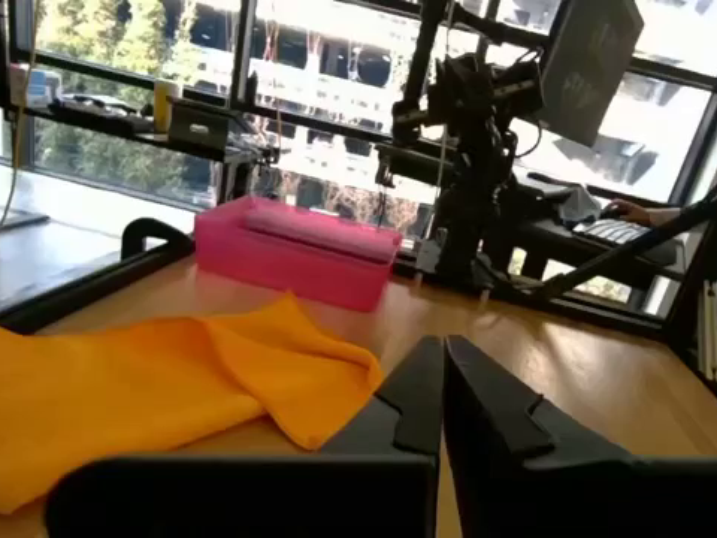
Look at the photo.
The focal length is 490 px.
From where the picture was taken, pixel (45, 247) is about 119.8 in away.
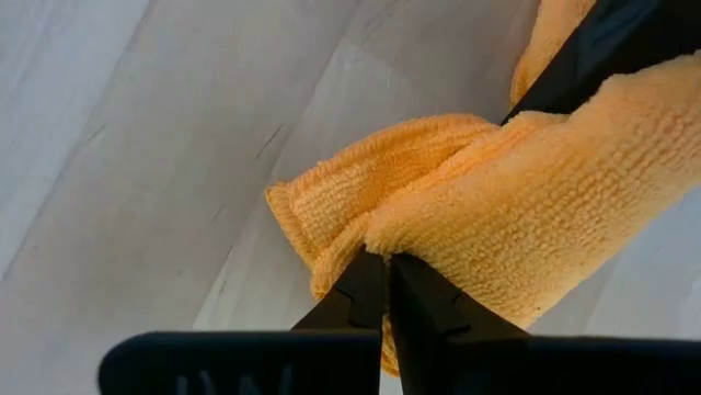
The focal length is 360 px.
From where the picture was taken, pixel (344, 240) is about 3.8 in away.
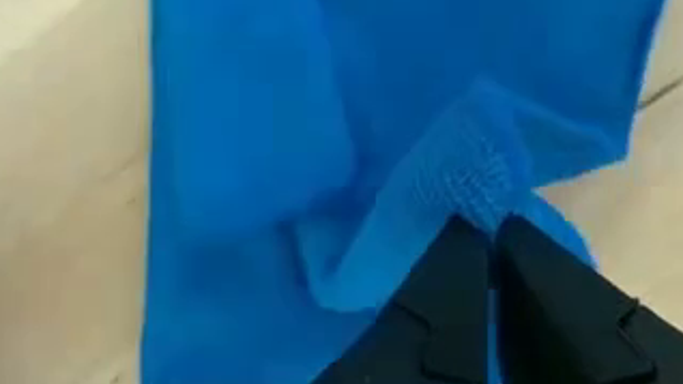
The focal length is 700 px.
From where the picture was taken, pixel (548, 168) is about 9.0 in away.
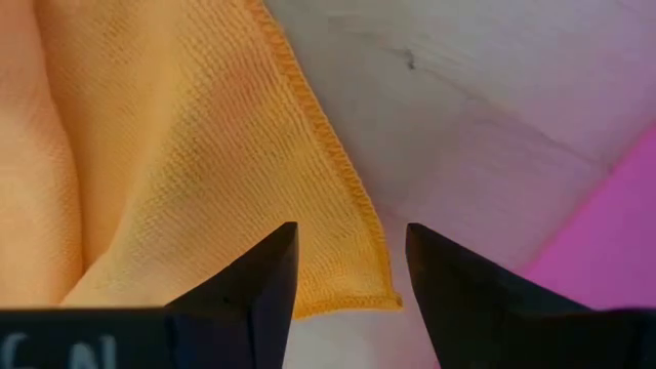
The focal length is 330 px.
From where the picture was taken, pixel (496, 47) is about 4.1 in away.
